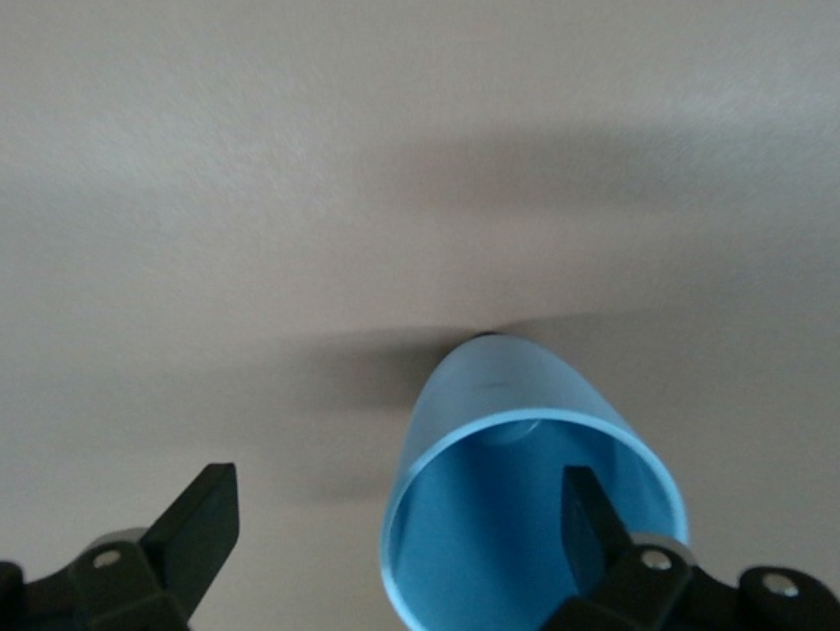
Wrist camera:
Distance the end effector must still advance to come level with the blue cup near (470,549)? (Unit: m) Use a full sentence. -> To be level with the blue cup near (470,549), the gripper must still advance 0.014m.
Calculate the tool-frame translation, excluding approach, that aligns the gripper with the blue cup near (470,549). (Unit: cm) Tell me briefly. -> It's 2.2cm right and 2.3cm down in the gripper's frame.
